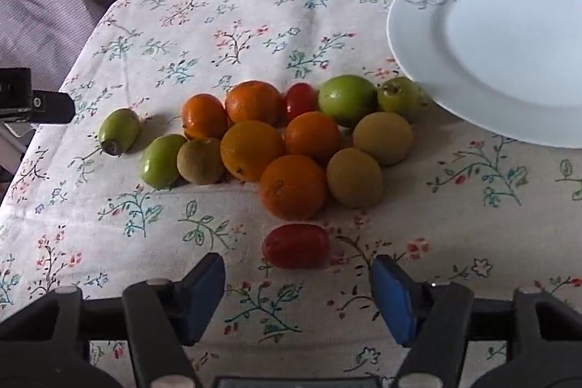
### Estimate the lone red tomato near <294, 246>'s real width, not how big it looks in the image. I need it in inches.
0.8

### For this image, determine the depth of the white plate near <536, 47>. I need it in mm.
226

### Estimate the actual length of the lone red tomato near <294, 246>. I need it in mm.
32

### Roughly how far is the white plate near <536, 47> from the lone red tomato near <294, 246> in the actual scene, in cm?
19.1

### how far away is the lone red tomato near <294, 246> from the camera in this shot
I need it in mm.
187

